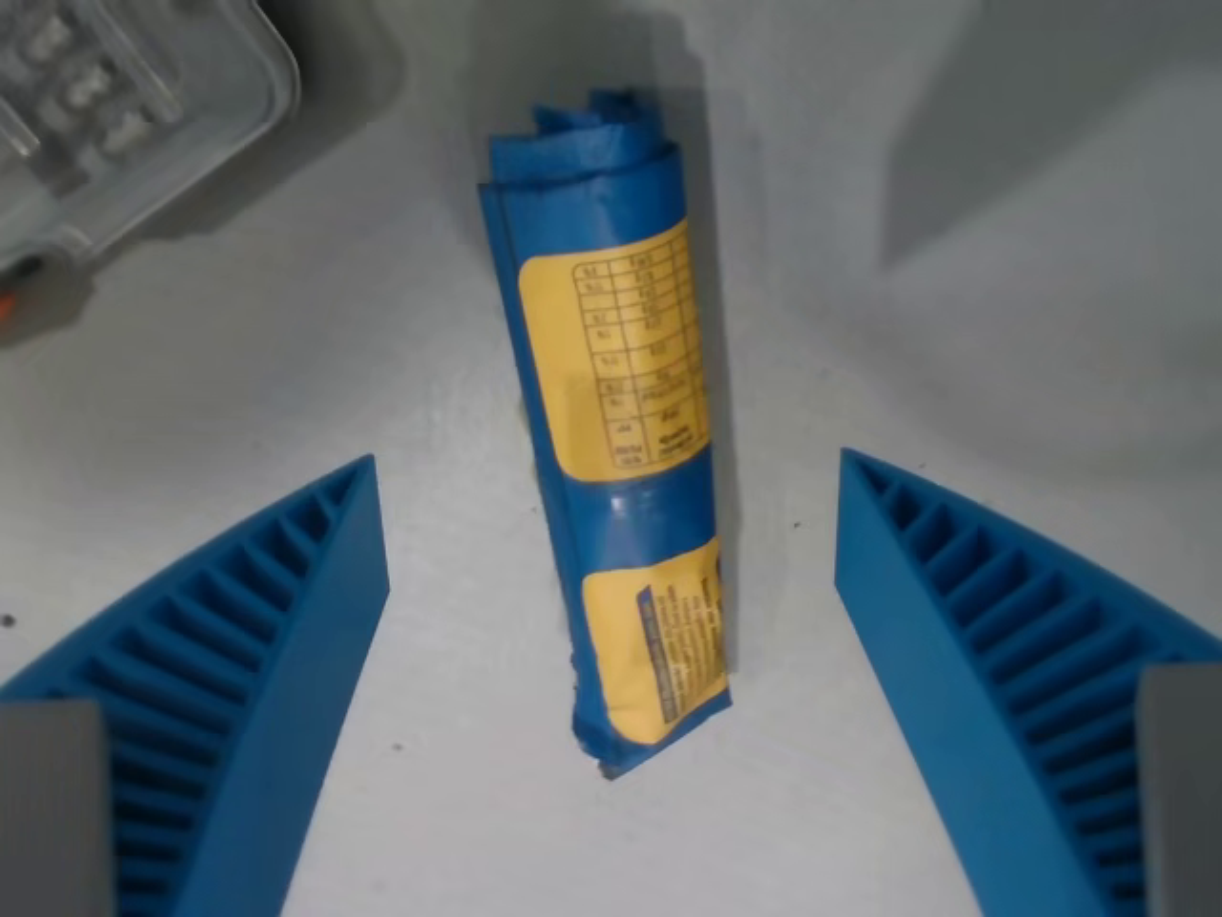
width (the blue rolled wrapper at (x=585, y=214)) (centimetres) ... 3.7
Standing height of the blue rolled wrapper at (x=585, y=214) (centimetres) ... 2.9
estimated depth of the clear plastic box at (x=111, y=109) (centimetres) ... 21.6
